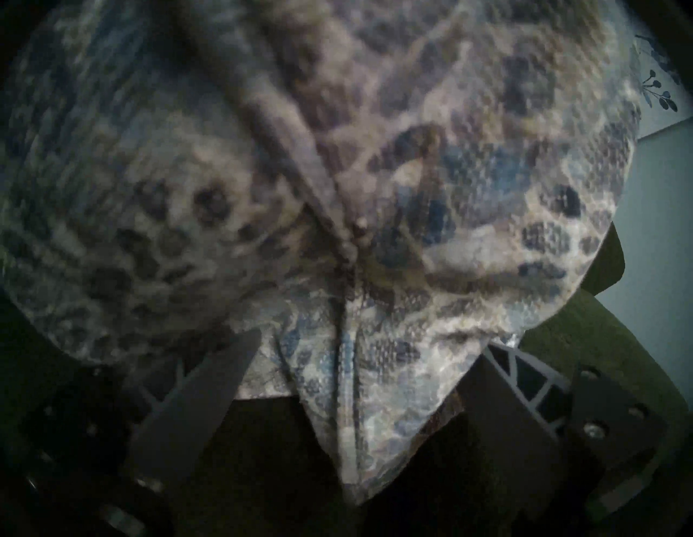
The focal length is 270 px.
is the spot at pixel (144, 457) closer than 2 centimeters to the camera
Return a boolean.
false

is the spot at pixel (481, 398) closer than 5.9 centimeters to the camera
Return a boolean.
false

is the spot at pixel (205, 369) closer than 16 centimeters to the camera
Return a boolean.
true

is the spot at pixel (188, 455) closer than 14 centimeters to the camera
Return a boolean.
true

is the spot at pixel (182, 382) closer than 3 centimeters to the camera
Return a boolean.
false

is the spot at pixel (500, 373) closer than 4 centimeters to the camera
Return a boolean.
false

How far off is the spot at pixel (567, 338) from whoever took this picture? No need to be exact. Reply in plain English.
The spot at pixel (567, 338) sits 16 centimeters from the camera.

